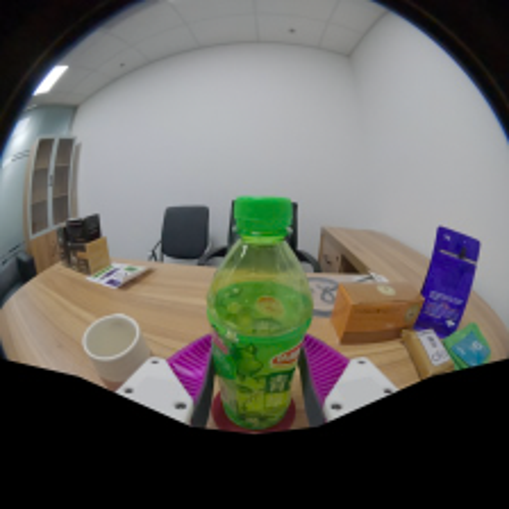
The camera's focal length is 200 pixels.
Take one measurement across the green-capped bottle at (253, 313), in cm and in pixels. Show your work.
True span ≈ 5.1 cm
Edge pixels: (207, 313), (312, 313)
Span in pixels = 312 - 207 = 105 px
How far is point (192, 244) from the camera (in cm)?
132.5
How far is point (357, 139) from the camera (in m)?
1.33
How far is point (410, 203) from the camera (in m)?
0.84
